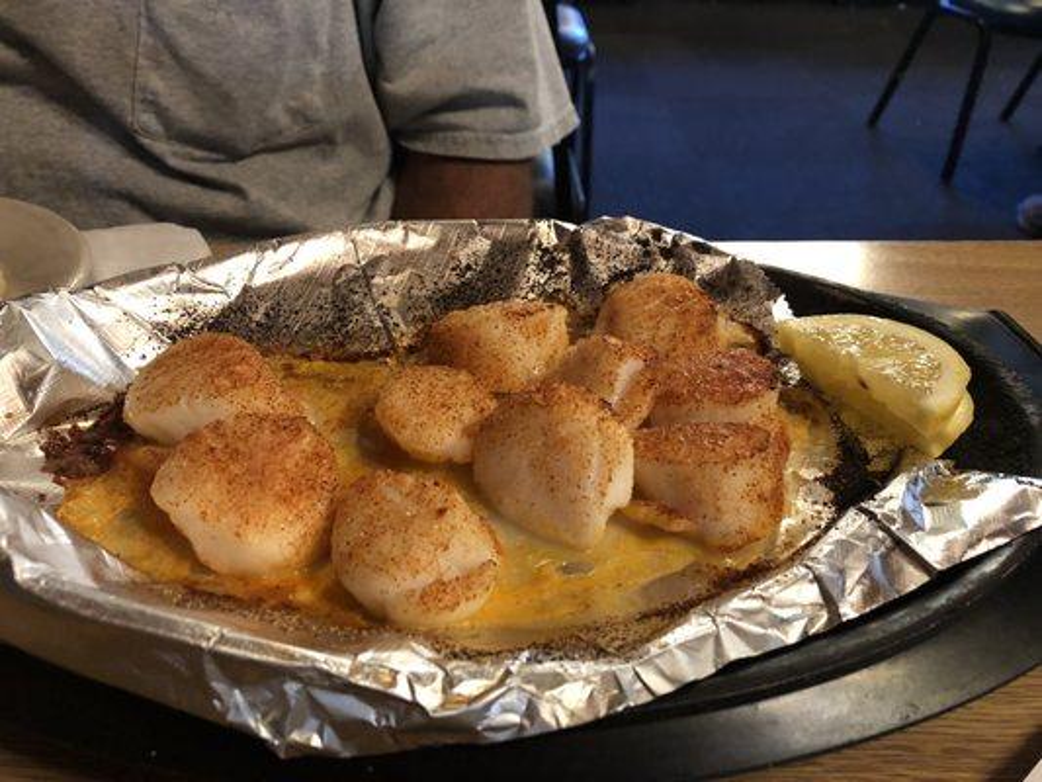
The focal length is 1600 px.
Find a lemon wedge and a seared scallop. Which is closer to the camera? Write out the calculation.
Lemon wedge: pixel (886, 374), depth ≈ 41.5 cm
Seared scallop: pixel (251, 493), depth ≈ 36.2 cm
Compare the depths: 36.2 < 41.5
Answer: seared scallop
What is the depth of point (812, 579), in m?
0.354
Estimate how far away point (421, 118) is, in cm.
52.2
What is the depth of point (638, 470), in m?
0.388
